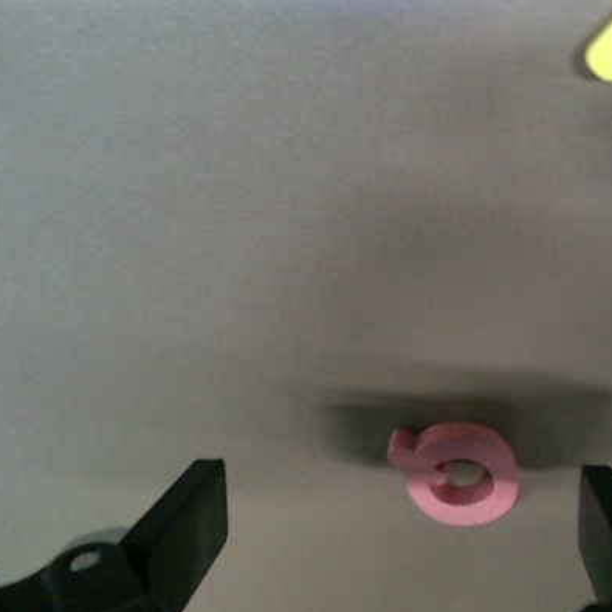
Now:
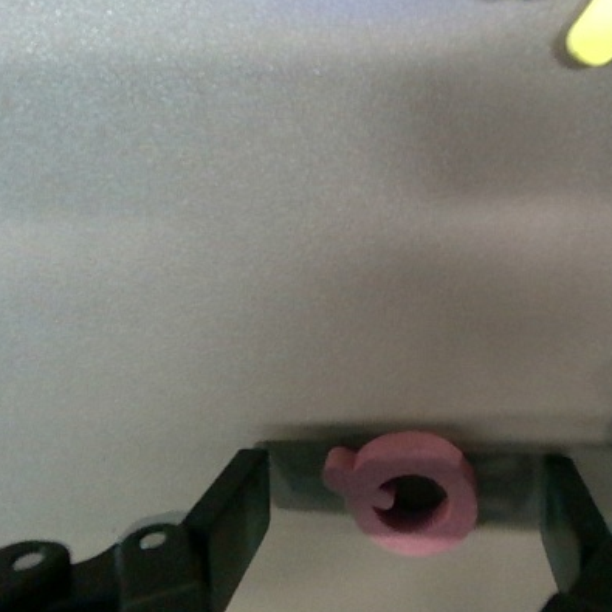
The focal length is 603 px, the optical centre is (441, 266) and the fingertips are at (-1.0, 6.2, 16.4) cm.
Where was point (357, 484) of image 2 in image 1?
[416, 463]
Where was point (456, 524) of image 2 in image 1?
[498, 502]
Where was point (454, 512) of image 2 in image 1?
[498, 492]
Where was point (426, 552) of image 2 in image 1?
[469, 522]
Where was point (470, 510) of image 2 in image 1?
[511, 492]
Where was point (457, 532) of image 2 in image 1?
[499, 508]
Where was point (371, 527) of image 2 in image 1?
[424, 498]
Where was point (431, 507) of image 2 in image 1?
[476, 485]
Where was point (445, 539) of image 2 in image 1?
[487, 514]
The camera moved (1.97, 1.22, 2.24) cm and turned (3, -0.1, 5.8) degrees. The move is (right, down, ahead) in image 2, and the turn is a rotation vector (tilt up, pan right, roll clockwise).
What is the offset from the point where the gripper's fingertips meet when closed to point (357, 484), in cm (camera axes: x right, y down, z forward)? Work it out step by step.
Match in image 1: (416, 463)
Lens distortion: small
Without the rotation = (416, 463) rotated by (-3, 0.1, -5.8) degrees = (439, 500)
Parallax in x = 439 - 357 = 82 px
Pixels from centre = 439 - 441 = -2 px
Depth = (focal length * move right - pixels from centre * move ahead) / parallax = (603 * 1.97 - (-2) * 2.24) / 82 = (1187.91 - (-4.48)) / 82 = 1192.39 / 82 = 14.5 cm
Right of the camera = (x - centre x) * depth / focal length = (357 - 441) * 14.5 / 603 = -2.0 cm
Down from the camera = (y - centre y) * depth / focal length = (484 - 266) * 14.5 / 603 = 5.2 cm
From the fingertips = (right, down, depth) - fingertips = (-2.0, 5.2, 14.5) - (-1.0, 6.2, 16.4) = (-1.0, -1.0, -1.9) cm
Between the fingers? maybe
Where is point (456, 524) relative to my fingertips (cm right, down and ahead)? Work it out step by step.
Match in image 1: (498, 502)
Lens distortion: small
Without the rotation = (498, 502) rotated by (-3, 0.1, -5.8) degrees = (526, 532)
Parallax in x = 526 - 456 = 70 px
Pixels from centre = 526 - 441 = 85 px
Depth = (focal length * move right - pixels from centre * move ahead) / parallax = (603 * 1.97 - 85 * 2.24) / 70 = (1187.91 - 190.4) / 70 = 997.51 / 70 = 14.3 cm
Right of the camera = (x - centre x) * depth / focal length = (456 - 441) * 14.3 / 603 = 0.4 cm
Down from the camera = (y - centre y) * depth / focal length = (524 - 266) * 14.3 / 603 = 6.1 cm
From the fingertips = (right, down, depth) - fingertips = (0.4, 6.1, 14.3) - (-1.0, 6.2, 16.4) = (1.4, -0.1, -2.1) cm
Between the fingers? yes
